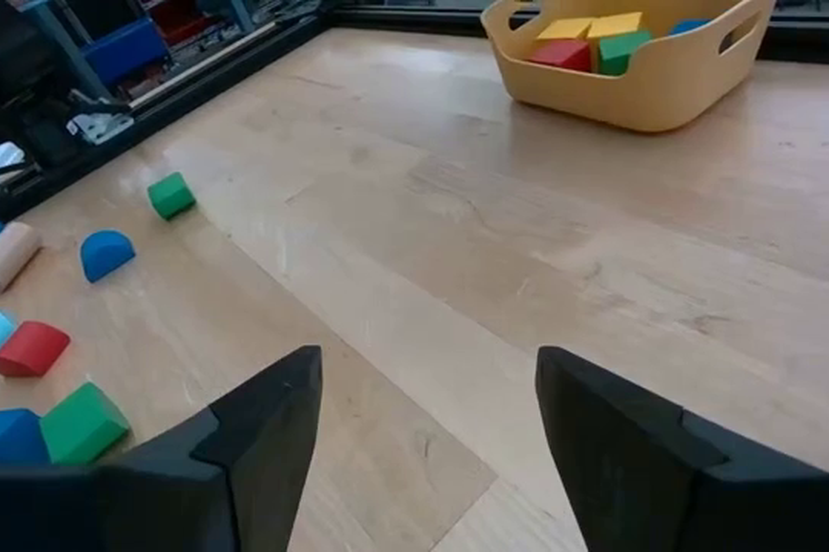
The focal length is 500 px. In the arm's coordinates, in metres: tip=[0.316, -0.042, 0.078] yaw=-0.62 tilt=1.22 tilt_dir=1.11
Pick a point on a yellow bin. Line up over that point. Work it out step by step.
Yellow bin: at (683, 74)
Spot straight below the gripper: (516, 517)
Offset right in the picture: about 0.128 m
Offset up in the picture: about 0.187 m
Picture right, in the arm's axes = (cos(yaw), sin(yaw)) = (cos(-0.62), sin(-0.62)) = (0.814, -0.581)
Picture up, in the arm's axes = (-sin(yaw), cos(yaw)) = (0.581, 0.814)
Move = offset right * picture right + offset up * picture up = 0.128 * (0.814, -0.581) + 0.187 * (0.581, 0.814) = (0.213, 0.078) m
Goal = tip + move = (0.316, -0.042) + (0.213, 0.078) = (0.529, 0.036) m
Distance to move = sqrt(0.213^2 + 0.078^2) = 0.227 m
Lined up before the move (within 0.02 m)? 0.227 >= 0.02, so no
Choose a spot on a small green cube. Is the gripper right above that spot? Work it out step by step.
Small green cube: at (83, 423)
Spot straight below the gripper: (516, 517)
Offset right in the picture: about -0.187 m
Offset up in the picture: about 0.058 m
Picture right, in the arm's axes = (cos(yaw), sin(yaw)) = (cos(-0.62), sin(-0.62)) = (0.814, -0.581)
Picture up, in the arm's axes = (-sin(yaw), cos(yaw)) = (0.581, 0.814)
Move = offset right * picture right + offset up * picture up = -0.187 * (0.814, -0.581) + 0.058 * (0.581, 0.814) = (-0.119, 0.156) m
Goal = tip + move = (0.316, -0.042) + (-0.119, 0.156) = (0.197, 0.114) m
Distance to move = sqrt((-0.119)^2 + 0.156^2) = 0.196 m
Lined up (within 0.02 m)? 0.196 >= 0.02, so no
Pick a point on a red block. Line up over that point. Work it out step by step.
Red block: at (26, 358)
Spot straight below the gripper: (516, 517)
Offset right in the picture: about -0.271 m
Offset up in the picture: about 0.121 m
Picture right, in the arm's axes = (cos(yaw), sin(yaw)) = (cos(-0.62), sin(-0.62)) = (0.814, -0.581)
Picture up, in the arm's axes = (-sin(yaw), cos(yaw)) = (0.581, 0.814)
Move = offset right * picture right + offset up * picture up = -0.271 * (0.814, -0.581) + 0.121 * (0.581, 0.814) = (-0.150, 0.256) m
Goal = tip + move = (0.316, -0.042) + (-0.150, 0.256) = (0.166, 0.214) m
Distance to move = sqrt((-0.150)^2 + 0.256^2) = 0.297 m
Lined up before the move (within 0.02 m)? 0.297 >= 0.02, so no
